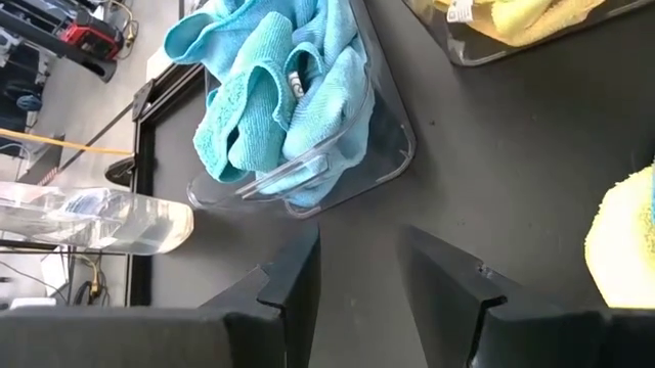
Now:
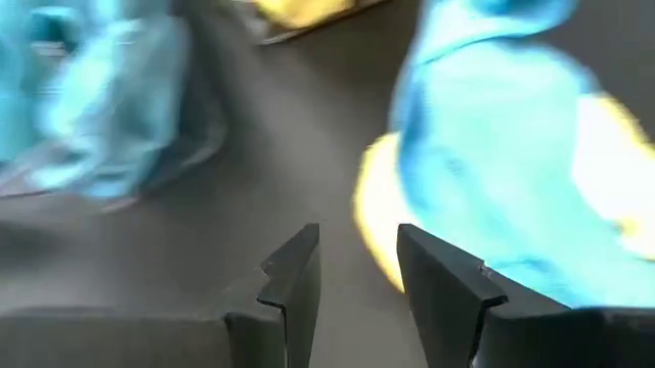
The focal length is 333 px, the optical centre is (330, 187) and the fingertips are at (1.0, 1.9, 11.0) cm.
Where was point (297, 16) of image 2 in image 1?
[513, 37]
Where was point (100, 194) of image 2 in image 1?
[300, 202]
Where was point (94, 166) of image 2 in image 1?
[307, 179]
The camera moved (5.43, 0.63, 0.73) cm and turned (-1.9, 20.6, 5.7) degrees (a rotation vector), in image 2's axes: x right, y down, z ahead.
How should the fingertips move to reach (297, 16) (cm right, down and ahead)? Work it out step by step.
Same point in image 1: (513, 37)
Lens distortion: small
With the camera's turn undone = (513, 37) rotated by (1.9, -20.6, -5.7) degrees = (366, 31)
Parallax in x = 366 - 297 = 69 px
Pixels from centre = 366 - 330 = 36 px
Depth = (focal length * move right - pixels from centre * move ahead) / parallax = (333 * 5.43 - 36 * 0.73) / 69 = (1808.19 - 26.28) / 69 = 1781.91 / 69 = 25.8 cm
Right of the camera ~ -2.6 cm
Down from the camera ~ -13.4 cm
Offset = (right, down, depth) - fingertips = (-2.6, -13.4, 25.8) - (1.0, 1.9, 11.0) = (-3.6, -15.3, 14.8) cm
Between the fingers? no
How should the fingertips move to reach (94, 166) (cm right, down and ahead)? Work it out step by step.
Same point in image 1: (307, 179)
Lens distortion: small
With the camera's turn undone = (307, 179) rotated by (1.9, -20.6, -5.7) degrees = (177, 175)
Parallax in x = 177 - 94 = 83 px
Pixels from centre = 177 - 330 = -153 px
Depth = (focal length * move right - pixels from centre * move ahead) / parallax = (333 * 5.43 - (-153) * 0.73) / 83 = (1808.19 - (-111.69)) / 83 = 1919.88 / 83 = 23.1 cm
Right of the camera ~ -16.6 cm
Down from the camera ~ -1.5 cm
Offset = (right, down, depth) - fingertips = (-16.6, -1.5, 23.1) - (1.0, 1.9, 11.0) = (-17.6, -3.4, 12.1) cm
Between the fingers? no
